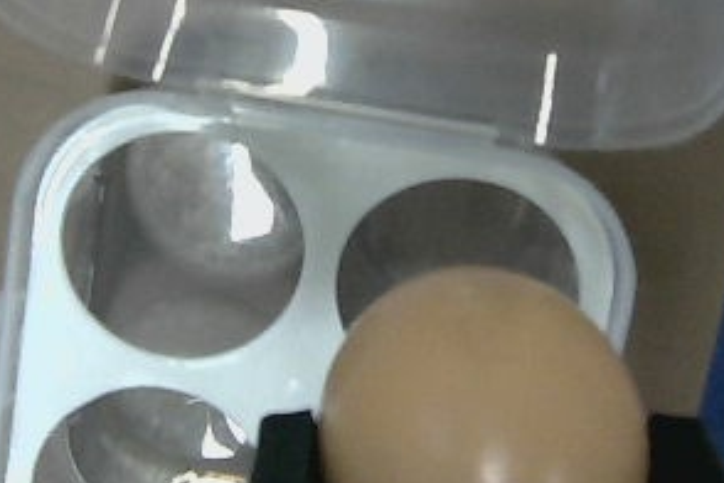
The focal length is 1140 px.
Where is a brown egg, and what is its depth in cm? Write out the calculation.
Position in the image: (483, 454)
Edge pixels: (321, 454), (648, 454)
Size in the image = 648 − 321 = 327 px
True size ≈ 3.9 cm
Depth = focal length × true size / size in the image = 1140 × 3.9 / 327 = 13.6 cm
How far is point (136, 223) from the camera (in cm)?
20.8
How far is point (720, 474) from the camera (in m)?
0.13
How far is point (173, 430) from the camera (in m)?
0.22
